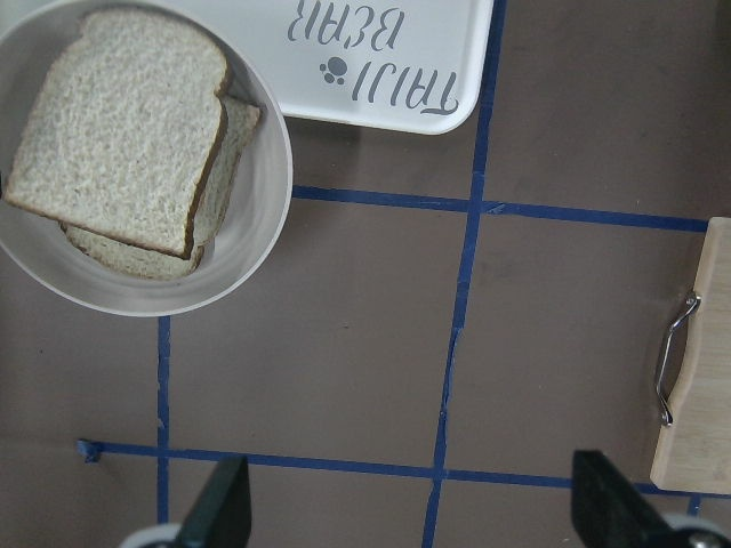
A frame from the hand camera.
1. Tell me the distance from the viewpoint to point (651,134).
40.8 cm
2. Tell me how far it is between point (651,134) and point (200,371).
40.9 cm
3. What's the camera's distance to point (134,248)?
34.8 cm
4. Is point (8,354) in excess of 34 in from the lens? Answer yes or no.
No
